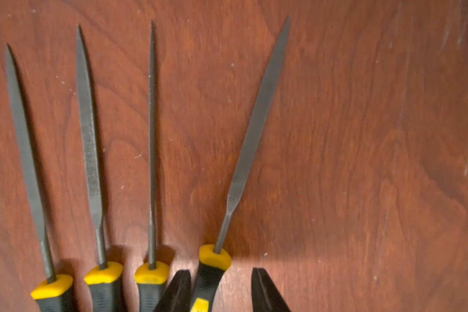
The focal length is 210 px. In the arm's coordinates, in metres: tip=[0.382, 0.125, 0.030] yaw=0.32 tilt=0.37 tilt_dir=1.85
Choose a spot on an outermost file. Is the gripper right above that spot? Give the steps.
Outermost file: pixel (257, 128)
Where the gripper would land: (226, 269)
Gap right in the image: about 0.015 m
Gap up in the image: about 0.068 m
Image right, in the arm's axes = (cos(yaw), sin(yaw)) = (cos(0.32), sin(0.32)) = (0.949, 0.315)
Image up, in the arm's axes = (-sin(yaw), cos(yaw)) = (-0.315, 0.949)
Move = gap right * image right + gap up * image up = 0.015 * (0.949, 0.315) + 0.068 * (-0.315, 0.949) = (-0.007, 0.069) m
Goal = tip + move = (0.382, 0.125) + (-0.007, 0.069) = (0.375, 0.194) m
Length of the move = sqrt((-0.007)^2 + 0.069^2) = 0.069 m
Lined up (within 0.02 m)? 0.069 >= 0.02, so no
